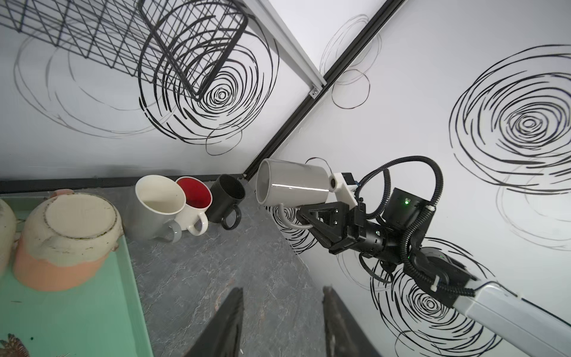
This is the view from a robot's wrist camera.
> Does the green tray located at (77,325) sit on the left-hand side of the gripper in this picture?
Yes.
> If you want to line up with the pink mug located at (67,241), is it a left or a right move? Use a full sentence.
The lateral correction needed for the pink mug located at (67,241) is to the left.
> How far is it, along the gripper's heading, from the fingertips to the green tray located at (77,325)? (Unit: inches) Use a full sentence.
The fingertips would draw even with the green tray located at (77,325) after a forward move of 3.4 inches.
> How far must you still advance to be level with the pink mug located at (67,241)? (Unit: inches) Use a full sentence.
Projected onto the approach axis, the distance from the fingertips to the pink mug located at (67,241) comes to 4.3 inches.
